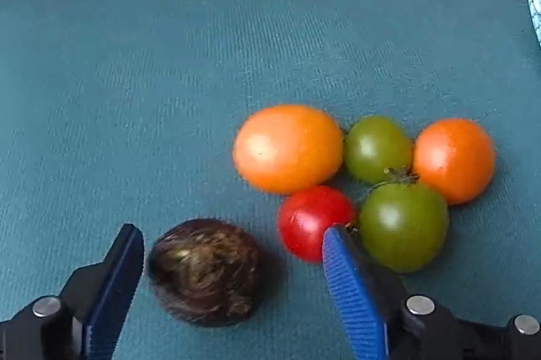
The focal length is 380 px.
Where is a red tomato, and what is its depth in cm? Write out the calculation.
Location: (313, 230)
Edge pixels: (287, 250), (334, 189)
Apparent span = sqrt((334 - 287)**2 + (250 - 189)**2) = 77 px
Physical span ~ 2.8 cm
Depth = focal length * physical span / apparent span = 380 * 2.8 / 77 = 13.8 cm
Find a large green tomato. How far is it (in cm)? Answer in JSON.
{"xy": [403, 225], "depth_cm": 11.8}
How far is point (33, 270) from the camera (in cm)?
13.7
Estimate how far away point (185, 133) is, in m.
0.182
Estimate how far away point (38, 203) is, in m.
0.157
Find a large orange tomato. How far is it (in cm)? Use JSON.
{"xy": [287, 148], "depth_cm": 14.0}
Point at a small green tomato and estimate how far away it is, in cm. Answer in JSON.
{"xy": [377, 148], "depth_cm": 14.5}
